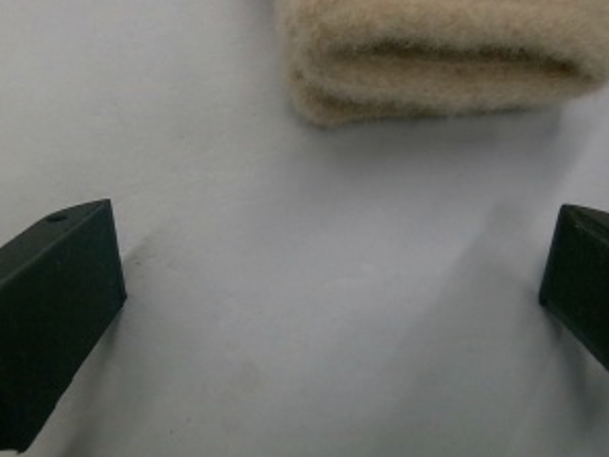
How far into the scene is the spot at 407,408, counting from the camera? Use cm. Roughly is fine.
Approximately 9 cm.

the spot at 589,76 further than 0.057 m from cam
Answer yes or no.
Yes

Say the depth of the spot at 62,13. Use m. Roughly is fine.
Maybe 0.13 m.

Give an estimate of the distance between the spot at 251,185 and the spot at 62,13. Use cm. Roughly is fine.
approx 8 cm

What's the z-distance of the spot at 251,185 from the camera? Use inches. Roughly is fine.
I'd estimate 4 in.

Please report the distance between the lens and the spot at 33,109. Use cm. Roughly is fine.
Around 11 cm.

